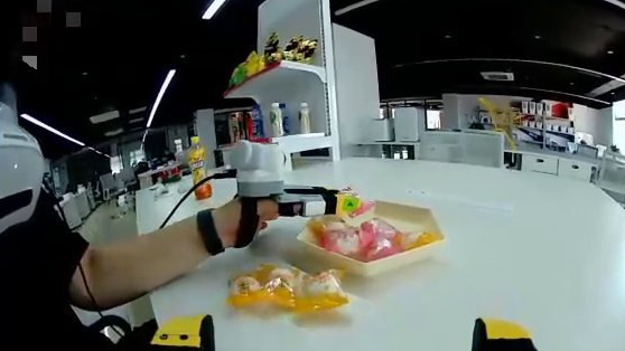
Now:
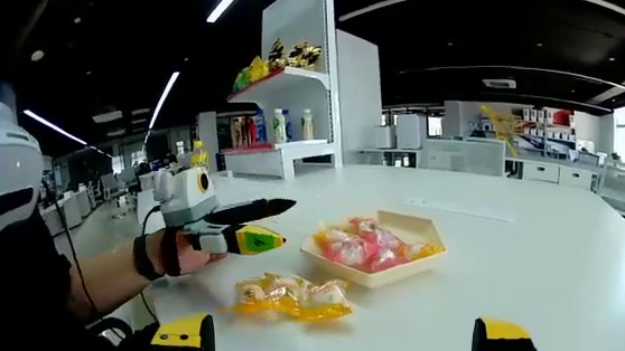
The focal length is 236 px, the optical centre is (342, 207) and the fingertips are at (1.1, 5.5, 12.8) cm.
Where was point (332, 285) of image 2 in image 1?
[327, 275]
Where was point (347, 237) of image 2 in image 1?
[344, 227]
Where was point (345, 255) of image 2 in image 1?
[341, 244]
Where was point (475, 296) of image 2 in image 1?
[473, 286]
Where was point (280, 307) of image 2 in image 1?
[275, 299]
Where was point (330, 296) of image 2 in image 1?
[326, 286]
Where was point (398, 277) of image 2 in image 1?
[394, 266]
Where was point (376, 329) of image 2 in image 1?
[373, 319]
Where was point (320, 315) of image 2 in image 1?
[316, 306]
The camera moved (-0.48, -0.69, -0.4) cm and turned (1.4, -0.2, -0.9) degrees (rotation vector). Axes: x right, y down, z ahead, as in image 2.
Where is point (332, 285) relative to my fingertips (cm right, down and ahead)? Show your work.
Match in image 1: (327, 275)
Lens distortion: small
Without the rotation = (327, 275) rotated by (-1.4, 0.2, 0.9) degrees = (327, 281)
Disparity in x = 327 - 332 = -5 px, too small to triangulate
Depth ~ 24.4 cm
Right of the camera ~ -1.1 cm
Down from the camera ~ 8.3 cm
From the fingertips = (right, down, depth) - fingertips = (-1.1, 8.3, 24.4) - (1.1, 5.5, 12.8) = (-2.2, 2.8, 11.6) cm
Would the fingertips close on that exact spot? no
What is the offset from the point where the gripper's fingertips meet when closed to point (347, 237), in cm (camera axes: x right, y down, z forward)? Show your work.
Match in image 1: (344, 227)
Lens distortion: small
Without the rotation = (344, 227) rotated by (-1.4, 0.2, 0.9) degrees = (344, 233)
Disparity in y = 233 - 237 = -4 px, too small to triangulate
Depth ~ 35.6 cm
Right of the camera = (x - centre x) * depth / focal length = (347 - 342) * 35.6 / 236 = 0.8 cm
Down from the camera = (y - centre y) * depth / focal length = (237 - 207) * 35.6 / 236 = 4.5 cm
From the fingertips = (right, down, depth) - fingertips = (0.8, 4.5, 35.6) - (1.1, 5.5, 12.8) = (-0.3, -1.0, 22.8) cm
Would the fingertips close on that exact spot? no
